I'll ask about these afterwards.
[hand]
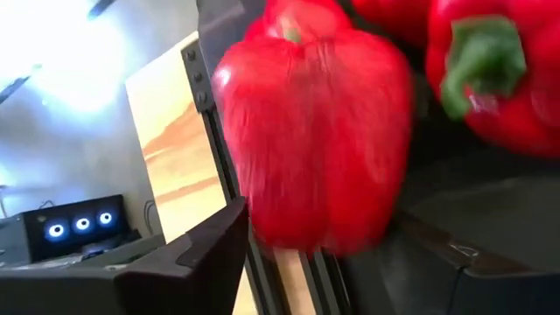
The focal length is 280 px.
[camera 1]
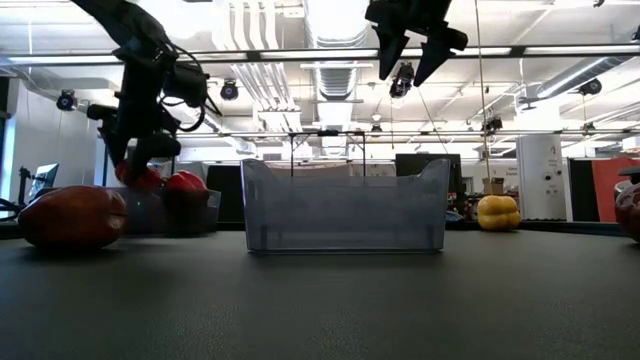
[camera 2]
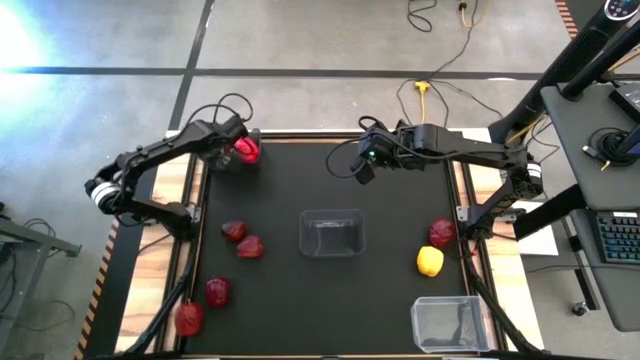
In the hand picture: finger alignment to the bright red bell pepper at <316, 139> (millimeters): 1 right; 31 up
